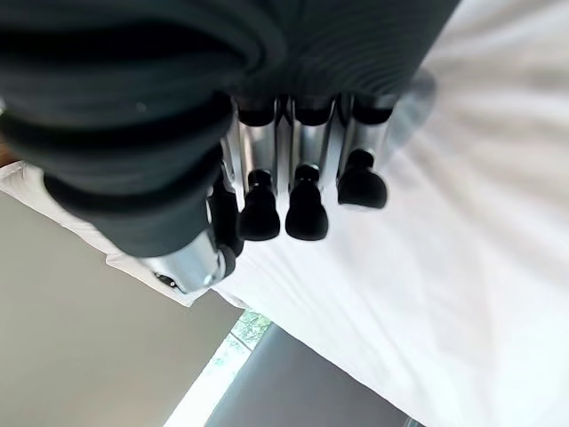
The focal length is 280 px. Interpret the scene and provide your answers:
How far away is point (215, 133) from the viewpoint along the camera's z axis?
6.0 cm

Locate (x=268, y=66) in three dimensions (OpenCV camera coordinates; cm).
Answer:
(0.0, -4.0, 7.0)

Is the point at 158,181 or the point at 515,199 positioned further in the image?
the point at 515,199

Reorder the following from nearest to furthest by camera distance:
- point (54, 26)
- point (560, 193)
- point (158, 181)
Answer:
1. point (54, 26)
2. point (158, 181)
3. point (560, 193)

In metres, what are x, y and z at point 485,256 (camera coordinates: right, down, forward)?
(0.095, 0.012, 0.123)

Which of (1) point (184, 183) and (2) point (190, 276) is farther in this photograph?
(2) point (190, 276)

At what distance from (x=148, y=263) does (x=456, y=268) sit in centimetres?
13.9

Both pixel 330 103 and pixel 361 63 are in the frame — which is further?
pixel 330 103

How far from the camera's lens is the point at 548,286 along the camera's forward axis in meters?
0.115

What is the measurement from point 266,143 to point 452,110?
0.212 feet

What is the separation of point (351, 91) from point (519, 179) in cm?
6.6

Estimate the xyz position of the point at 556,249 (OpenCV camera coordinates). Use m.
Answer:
(0.106, 0.008, 0.103)

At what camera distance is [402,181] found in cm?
12.4

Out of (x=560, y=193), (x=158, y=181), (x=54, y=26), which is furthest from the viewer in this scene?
(x=560, y=193)

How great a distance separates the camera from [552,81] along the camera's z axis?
74 millimetres

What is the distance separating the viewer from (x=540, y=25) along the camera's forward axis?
0.223 feet

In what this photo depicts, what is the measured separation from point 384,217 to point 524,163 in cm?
6.0

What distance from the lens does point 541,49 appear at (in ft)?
0.235

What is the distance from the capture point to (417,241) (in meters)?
0.141

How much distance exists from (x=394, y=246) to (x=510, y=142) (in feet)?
0.244

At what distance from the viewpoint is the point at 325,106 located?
9.4 centimetres

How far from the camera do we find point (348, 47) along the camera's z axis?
2.56 inches

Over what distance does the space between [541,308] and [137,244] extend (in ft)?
0.549
